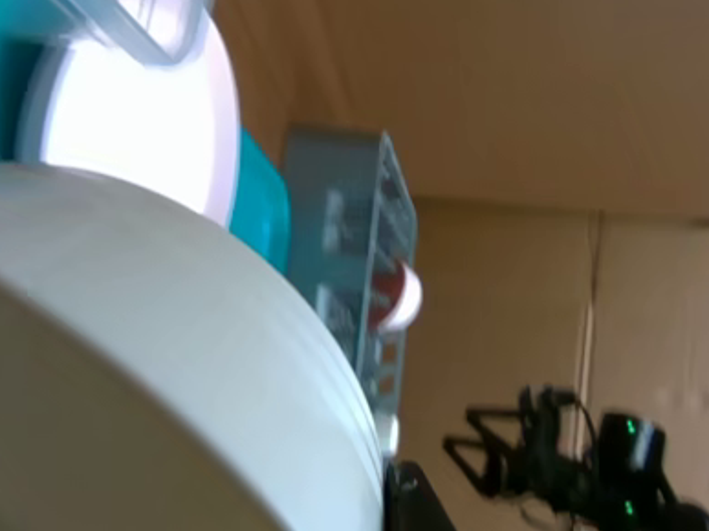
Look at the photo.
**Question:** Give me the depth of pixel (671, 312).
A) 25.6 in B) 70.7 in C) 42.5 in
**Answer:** C

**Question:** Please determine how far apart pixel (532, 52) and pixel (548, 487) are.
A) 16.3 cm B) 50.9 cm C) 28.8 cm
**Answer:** B

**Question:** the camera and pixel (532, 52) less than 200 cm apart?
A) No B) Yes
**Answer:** B

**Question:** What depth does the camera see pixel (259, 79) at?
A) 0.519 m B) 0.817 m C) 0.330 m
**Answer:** A

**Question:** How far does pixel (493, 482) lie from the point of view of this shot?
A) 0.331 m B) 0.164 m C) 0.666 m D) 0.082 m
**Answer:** C

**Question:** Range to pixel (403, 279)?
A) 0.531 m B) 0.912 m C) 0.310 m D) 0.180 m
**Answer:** B

